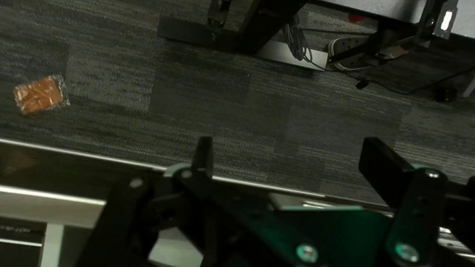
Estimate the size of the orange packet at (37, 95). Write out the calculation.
True span ≈ 20.3 cm
Edge pixels: (15, 101), (66, 89)
Span in the image = √((66 − 15)² + (101 − 89)²) = 52 px
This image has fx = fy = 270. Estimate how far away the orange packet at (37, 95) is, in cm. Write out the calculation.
Distance = focal length × true span / span in the image = 270 × 20.3 / 52 = 105.4 cm
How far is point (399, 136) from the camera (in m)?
1.284
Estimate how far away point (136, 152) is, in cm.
116.1
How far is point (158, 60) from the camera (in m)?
1.151
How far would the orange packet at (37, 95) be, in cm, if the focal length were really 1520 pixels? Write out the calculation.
Distance = focal length × true span / span in the image = 1520 × 20.3 / 52 = 593.4 cm
